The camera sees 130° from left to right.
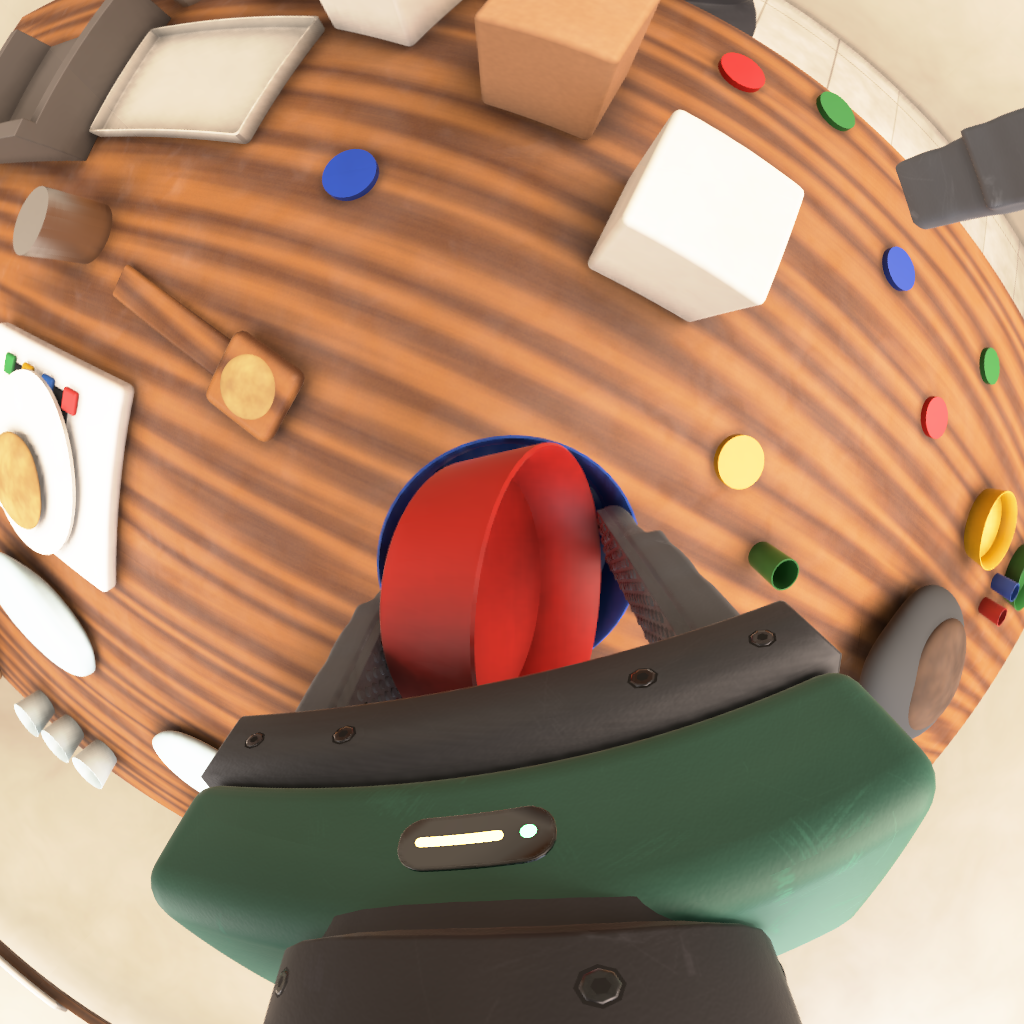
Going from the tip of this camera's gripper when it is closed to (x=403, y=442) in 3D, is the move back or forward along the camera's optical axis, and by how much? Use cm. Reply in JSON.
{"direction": "forward", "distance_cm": 14.4}

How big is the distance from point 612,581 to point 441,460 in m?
0.092

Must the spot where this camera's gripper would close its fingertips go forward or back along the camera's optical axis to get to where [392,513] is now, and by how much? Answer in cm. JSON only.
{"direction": "back", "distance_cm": 2.3}

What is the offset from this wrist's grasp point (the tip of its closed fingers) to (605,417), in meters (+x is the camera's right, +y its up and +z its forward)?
(0.069, 0.090, 0.140)

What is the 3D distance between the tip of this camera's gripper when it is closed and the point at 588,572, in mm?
34

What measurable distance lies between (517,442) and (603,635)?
8.8 centimetres

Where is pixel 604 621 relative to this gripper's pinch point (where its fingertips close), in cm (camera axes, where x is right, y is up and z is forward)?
(4.0, -2.7, 0.4)

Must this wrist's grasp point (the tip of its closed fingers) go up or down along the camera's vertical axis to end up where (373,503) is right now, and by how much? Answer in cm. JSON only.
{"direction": "up", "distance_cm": 2.6}

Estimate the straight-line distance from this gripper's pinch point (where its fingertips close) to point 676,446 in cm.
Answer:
20.6

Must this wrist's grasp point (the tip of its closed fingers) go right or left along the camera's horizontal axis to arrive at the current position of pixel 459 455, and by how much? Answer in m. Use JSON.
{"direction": "left", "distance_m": 0.022}

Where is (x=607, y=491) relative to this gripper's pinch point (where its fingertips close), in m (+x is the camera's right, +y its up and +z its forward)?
(0.038, 0.028, -0.007)

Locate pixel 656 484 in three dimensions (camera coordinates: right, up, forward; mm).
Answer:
(113, 21, 340)

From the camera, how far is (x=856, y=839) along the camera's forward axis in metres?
0.028

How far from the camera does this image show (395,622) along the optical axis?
0.373ft

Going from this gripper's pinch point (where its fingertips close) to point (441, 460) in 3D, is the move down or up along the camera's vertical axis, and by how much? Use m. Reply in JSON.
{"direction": "up", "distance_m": 0.038}

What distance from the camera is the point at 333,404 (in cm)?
31.9

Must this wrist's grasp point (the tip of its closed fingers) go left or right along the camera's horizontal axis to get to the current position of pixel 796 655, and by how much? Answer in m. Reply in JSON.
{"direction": "right", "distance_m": 0.042}

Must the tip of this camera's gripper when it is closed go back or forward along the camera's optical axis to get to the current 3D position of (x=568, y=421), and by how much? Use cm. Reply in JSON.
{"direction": "forward", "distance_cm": 14.1}

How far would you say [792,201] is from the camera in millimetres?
178

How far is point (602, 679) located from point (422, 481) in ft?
0.414
